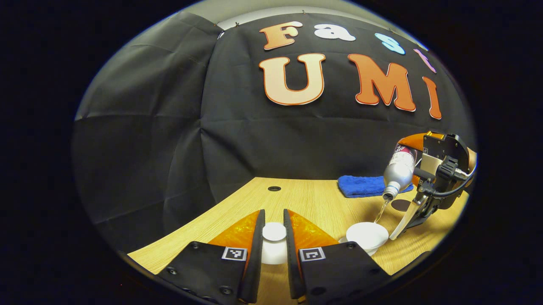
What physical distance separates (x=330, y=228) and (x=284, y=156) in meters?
0.441

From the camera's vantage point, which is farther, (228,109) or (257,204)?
(228,109)

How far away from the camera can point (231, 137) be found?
2.136 feet

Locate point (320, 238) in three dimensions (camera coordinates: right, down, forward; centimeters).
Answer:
(3.8, 7.4, 8.2)

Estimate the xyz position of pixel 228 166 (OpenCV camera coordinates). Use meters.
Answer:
(-0.232, 0.064, 0.694)

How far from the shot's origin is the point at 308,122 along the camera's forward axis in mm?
571

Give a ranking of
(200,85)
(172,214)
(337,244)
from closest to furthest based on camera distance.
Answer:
(337,244)
(172,214)
(200,85)

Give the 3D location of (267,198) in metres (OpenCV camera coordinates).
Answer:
(-0.017, 0.180, 0.484)

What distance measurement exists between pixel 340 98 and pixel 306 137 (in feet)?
0.834

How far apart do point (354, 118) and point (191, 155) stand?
0.769m

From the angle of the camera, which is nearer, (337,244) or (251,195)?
(337,244)

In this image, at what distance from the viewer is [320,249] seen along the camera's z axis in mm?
62

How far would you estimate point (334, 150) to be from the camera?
57.1 centimetres

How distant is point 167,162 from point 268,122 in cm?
49.1

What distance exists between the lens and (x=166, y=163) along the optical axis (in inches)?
16.72

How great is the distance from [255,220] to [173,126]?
0.558 metres

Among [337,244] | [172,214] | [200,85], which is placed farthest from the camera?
[200,85]

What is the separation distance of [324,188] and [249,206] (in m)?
0.334

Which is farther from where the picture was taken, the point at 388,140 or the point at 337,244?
the point at 388,140

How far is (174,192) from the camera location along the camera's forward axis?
1.478 ft

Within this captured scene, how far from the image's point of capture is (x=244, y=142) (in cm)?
66.1

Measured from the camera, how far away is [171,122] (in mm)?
432

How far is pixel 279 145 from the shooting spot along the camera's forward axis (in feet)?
2.109
